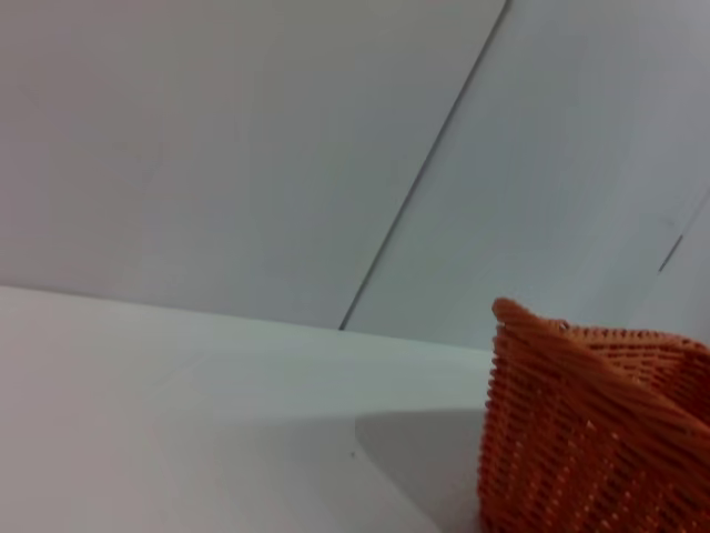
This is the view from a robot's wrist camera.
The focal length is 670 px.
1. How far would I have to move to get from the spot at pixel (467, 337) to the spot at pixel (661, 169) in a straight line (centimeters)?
~20.9 centimeters
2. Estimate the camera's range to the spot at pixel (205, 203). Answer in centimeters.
35.4 centimeters.
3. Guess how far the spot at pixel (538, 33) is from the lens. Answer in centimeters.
That's 41.2 centimeters.
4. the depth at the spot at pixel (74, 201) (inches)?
Maybe 12.5 inches.
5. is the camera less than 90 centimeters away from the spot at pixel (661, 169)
yes
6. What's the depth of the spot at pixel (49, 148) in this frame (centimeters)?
Roughly 30.2 centimeters.
